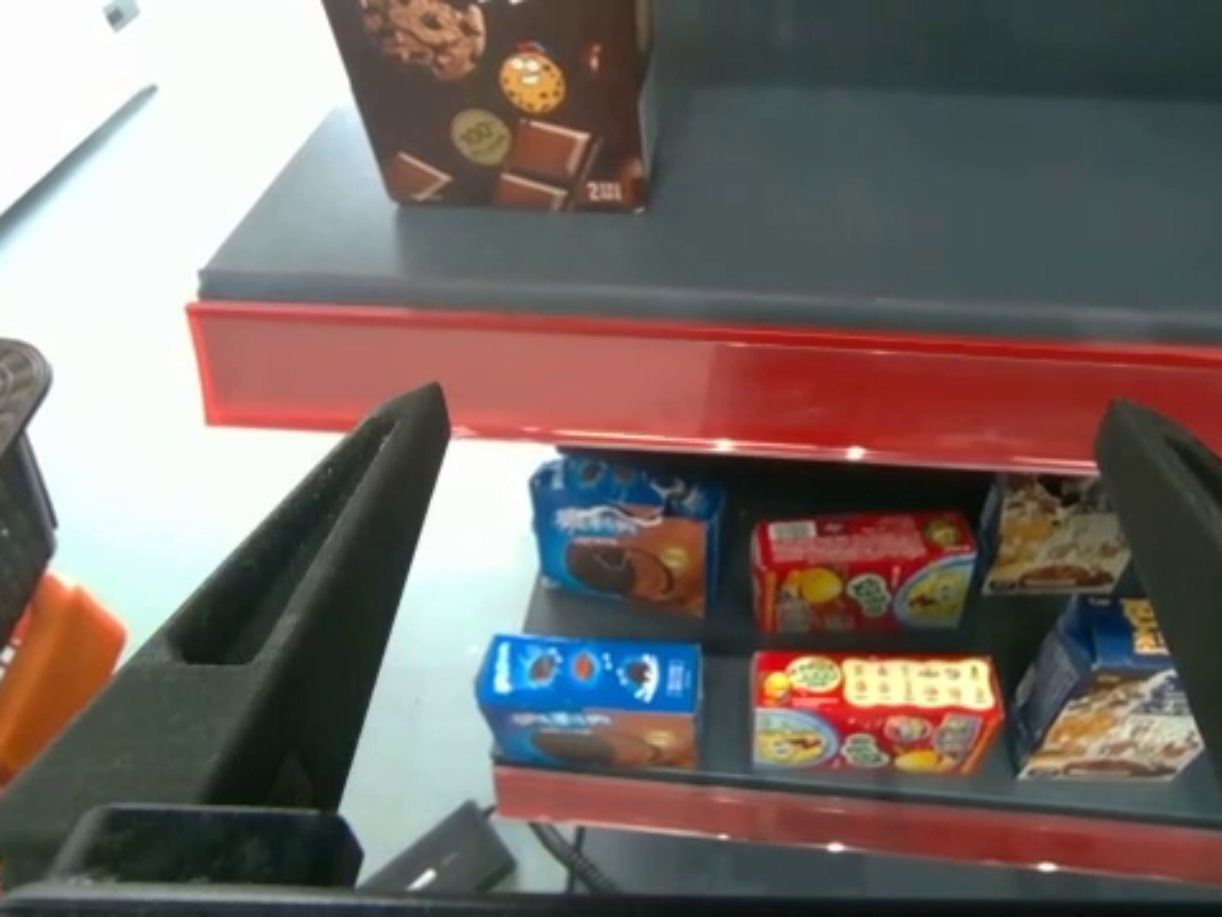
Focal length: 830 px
- If a hand at the photo's centre retreats from the red box at column 854, row 711, does it go right or left?
- left
- If you swept your gaze across the photo from one side edge to the other, which edge, left or right, should you start from to reach the red box at column 854, row 711 as late as possible?
- left
